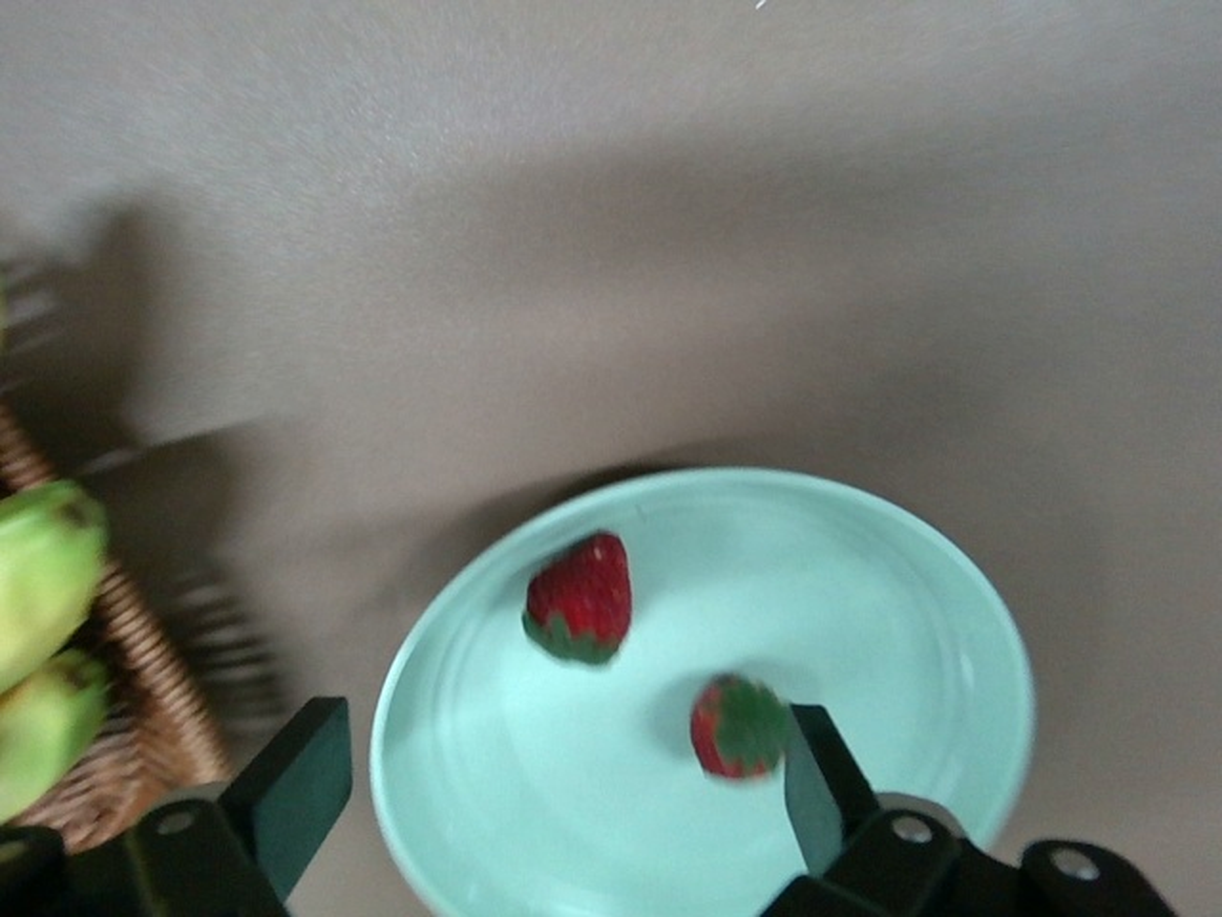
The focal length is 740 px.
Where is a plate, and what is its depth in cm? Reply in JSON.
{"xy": [541, 784], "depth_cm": 25.2}
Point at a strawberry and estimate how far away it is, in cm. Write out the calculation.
Location: (579, 600)
Endpoints: (571, 657), (589, 538)
Apparent size = sqrt((589 - 571)^2 + (657 - 538)^2) = 120 px
True size ≈ 3.3 cm
Depth = focal length * true size / apparent size = 740 * 3.3 / 120 = 20.4 cm
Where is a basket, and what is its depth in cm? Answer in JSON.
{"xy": [159, 744], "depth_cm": 21.7}
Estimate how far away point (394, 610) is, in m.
0.229
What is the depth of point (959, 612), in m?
0.224
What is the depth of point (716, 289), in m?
0.199
